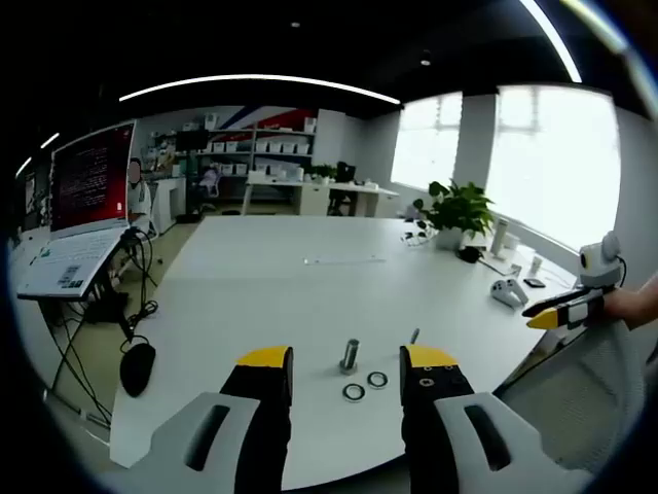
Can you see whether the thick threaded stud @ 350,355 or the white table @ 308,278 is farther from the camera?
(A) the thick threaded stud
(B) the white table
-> (B)
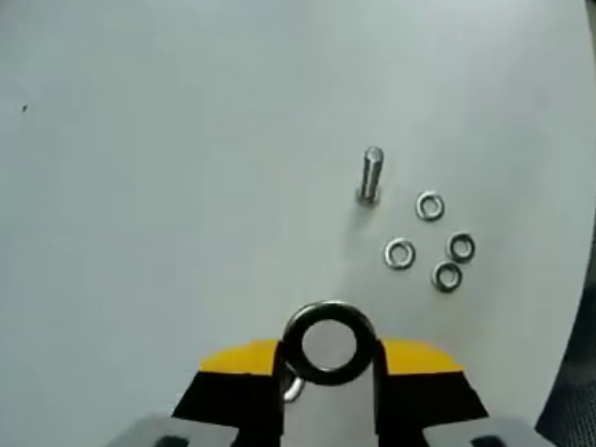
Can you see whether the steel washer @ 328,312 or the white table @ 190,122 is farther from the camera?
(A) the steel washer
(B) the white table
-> (B)
